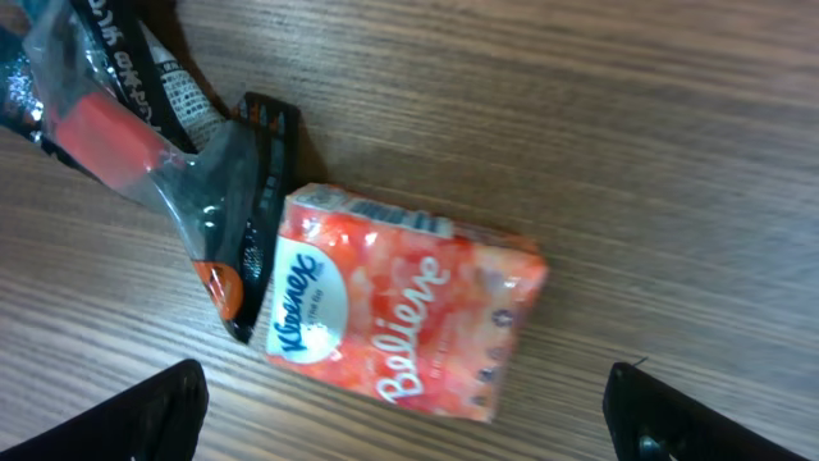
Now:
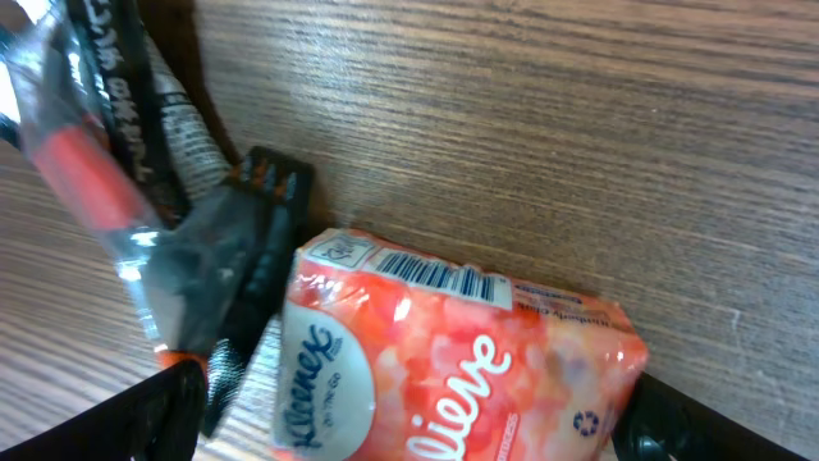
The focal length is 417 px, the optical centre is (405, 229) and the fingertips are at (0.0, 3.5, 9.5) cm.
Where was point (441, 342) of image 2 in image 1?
[398, 263]
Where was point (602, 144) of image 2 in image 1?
[522, 117]
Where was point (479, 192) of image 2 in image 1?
[430, 156]
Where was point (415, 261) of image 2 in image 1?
[379, 207]
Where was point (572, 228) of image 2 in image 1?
[501, 183]
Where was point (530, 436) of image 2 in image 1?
[462, 328]
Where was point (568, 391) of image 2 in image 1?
[490, 295]
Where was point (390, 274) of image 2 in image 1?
[360, 214]
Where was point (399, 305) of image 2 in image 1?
[367, 236]
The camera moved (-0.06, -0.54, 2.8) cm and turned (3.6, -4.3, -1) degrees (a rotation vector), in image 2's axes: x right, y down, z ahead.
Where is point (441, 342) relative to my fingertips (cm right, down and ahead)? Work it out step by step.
In image 1: (398, 263)
Lens distortion: small
Without the rotation = (398, 263) rotated by (-3.6, 4.3, 1) degrees = (429, 290)
Parallax in y = 290 - 342 = -52 px
Pixels from centre = 290 - 229 = 61 px
Depth = (focal length · move down - pixels from centre · move ahead) / parallax = (417 · (-0.54) - 61 · 2.8) / (-52) = (-225.18 - 170.8) / (-52) = -395.98 / (-52) = 7.6 cm
Right of the camera = (x - centre x) · depth / focal length = (441 - 405) · 7.6 / 417 = 0.7 cm
Down from the camera = (y - centre y) · depth / focal length = (342 - 229) · 7.6 / 417 = 2.1 cm
From the fingertips = (right, down, depth) - fingertips = (0.7, 2.1, 7.6) - (0.0, 3.5, 9.5) = (0.7, -1.4, -1.9) cm
If I closed now, would that point be between the fingertips? no
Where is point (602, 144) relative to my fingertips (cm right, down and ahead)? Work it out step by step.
In image 1: (522, 117)
Lens distortion: small
Without the rotation = (522, 117) rotated by (-3.6, 4.3, 1) degrees = (556, 145)
Parallax in x = 556 - 602 = -46 px
Pixels from centre = 556 - 405 = 151 px
Depth = (focal length · move right - pixels from centre · move ahead) / parallax = (417 · (-0.06) - 151 · 2.8) / (-46) = (-25.02 - 422.8) / (-46) = -447.82 / (-46) = 9.7 cm
Right of the camera = (x - centre x) · depth / focal length = (602 - 405) · 9.7 / 417 = 4.6 cm
Down from the camera = (y - centre y) · depth / focal length = (144 - 229) · 9.7 / 417 = -2.0 cm
From the fingertips = (right, down, depth) - fingertips = (4.6, -2.0, 9.7) - (0.0, 3.5, 9.5) = (4.6, -5.5, 0.2) cm
If I closed now, would that point be between the fingertips? no
